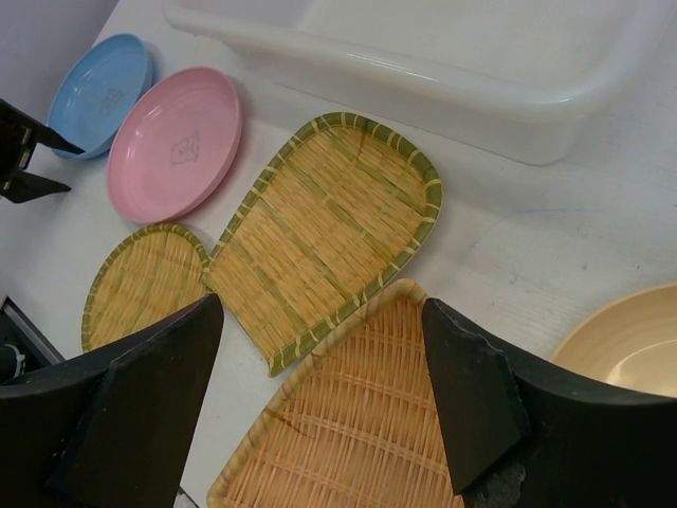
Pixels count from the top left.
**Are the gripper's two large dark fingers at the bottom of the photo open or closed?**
The gripper's two large dark fingers are open.

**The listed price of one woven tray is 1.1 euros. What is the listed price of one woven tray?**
The listed price of one woven tray is 1.1 euros.

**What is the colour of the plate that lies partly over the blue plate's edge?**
The plate is pink.

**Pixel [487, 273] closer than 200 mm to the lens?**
no

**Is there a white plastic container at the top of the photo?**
Yes, a white plastic container is visible at the top of the photo.

